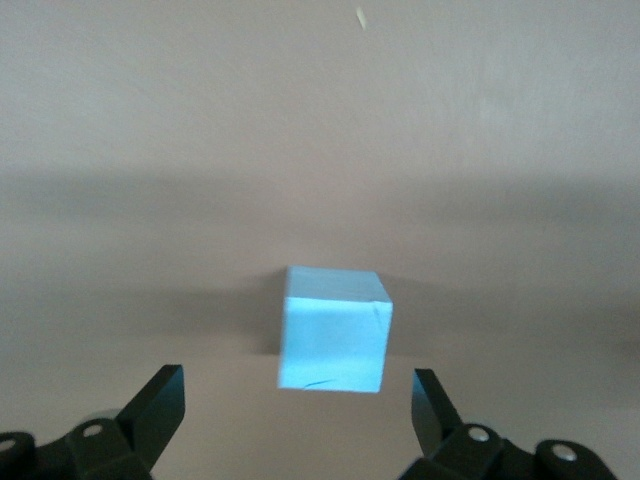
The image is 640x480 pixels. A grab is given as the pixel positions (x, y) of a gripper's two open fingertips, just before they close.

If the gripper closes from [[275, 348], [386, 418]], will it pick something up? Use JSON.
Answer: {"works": false, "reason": "slips"}

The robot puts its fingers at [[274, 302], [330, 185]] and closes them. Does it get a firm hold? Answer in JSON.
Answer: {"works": false, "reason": "finger_hits_object"}

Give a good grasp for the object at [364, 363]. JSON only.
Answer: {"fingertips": [[268, 319], [394, 325]]}

